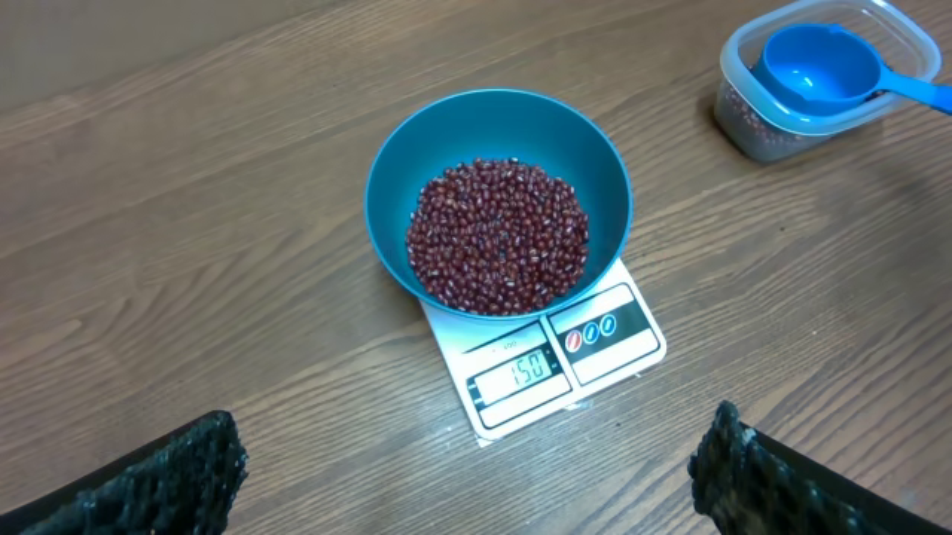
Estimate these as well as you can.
What's the horizontal offset of the flat white square scale at pixel (x=597, y=335) from the tool tip in this view? No need to be exact.
Answer:
Right by 9 centimetres.
What's the horizontal offset of the round smooth teal bowl at pixel (x=445, y=127) from the tool tip in this view? No need to be exact.
Answer:
Left by 2 centimetres.
How far in the gripper's pointing direction does the flat white square scale at pixel (x=597, y=335) lie beyond the fingertips? No need to be exact.
Answer:
22 centimetres.
In the camera on the hand, the round smooth teal bowl at pixel (x=445, y=127) is how much up or down from the gripper center line? No need to be exact.
Answer:
Up by 1 centimetre.
